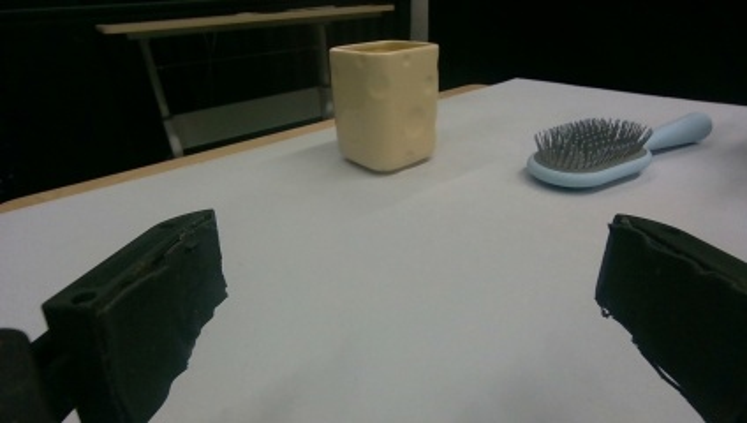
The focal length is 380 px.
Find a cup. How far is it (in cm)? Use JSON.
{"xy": [384, 104], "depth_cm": 34.0}
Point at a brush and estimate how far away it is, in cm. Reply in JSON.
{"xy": [598, 152], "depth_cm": 32.7}
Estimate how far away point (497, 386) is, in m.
0.17
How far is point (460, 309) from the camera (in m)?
0.21
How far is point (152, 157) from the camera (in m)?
1.64
